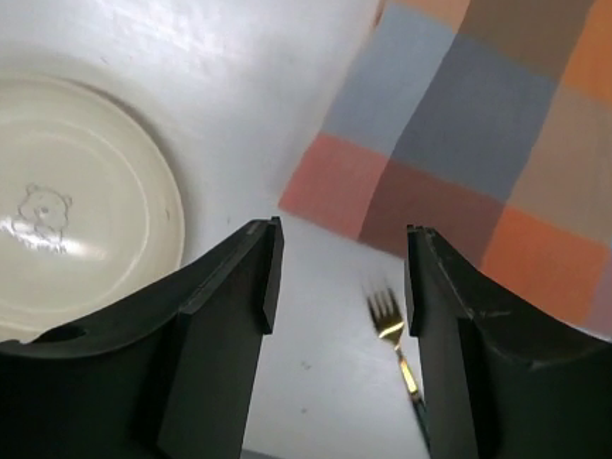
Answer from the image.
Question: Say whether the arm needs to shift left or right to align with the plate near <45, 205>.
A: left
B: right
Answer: A: left

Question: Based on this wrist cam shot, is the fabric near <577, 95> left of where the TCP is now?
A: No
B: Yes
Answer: A: No

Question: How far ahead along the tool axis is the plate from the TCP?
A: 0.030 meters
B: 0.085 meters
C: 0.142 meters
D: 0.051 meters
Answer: C: 0.142 meters

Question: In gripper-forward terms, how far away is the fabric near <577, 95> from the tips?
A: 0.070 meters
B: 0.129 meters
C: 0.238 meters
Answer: C: 0.238 meters

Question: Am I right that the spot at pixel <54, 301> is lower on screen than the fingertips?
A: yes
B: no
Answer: A: yes

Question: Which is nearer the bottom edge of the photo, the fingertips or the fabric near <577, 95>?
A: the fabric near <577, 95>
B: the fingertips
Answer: B: the fingertips

